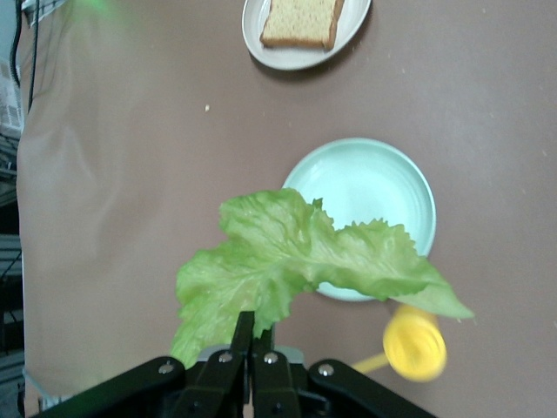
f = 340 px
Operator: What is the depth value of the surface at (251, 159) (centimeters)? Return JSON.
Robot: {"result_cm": 51.6}
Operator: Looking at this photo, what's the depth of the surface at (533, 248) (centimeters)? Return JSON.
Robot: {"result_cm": 36.1}
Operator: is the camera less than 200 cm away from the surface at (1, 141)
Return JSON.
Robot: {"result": true}
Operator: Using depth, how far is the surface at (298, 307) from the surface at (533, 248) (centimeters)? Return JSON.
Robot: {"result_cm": 28.4}
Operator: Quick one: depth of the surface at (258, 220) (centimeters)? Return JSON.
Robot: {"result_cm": 18.9}
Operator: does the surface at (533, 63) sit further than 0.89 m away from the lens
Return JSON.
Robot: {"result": false}
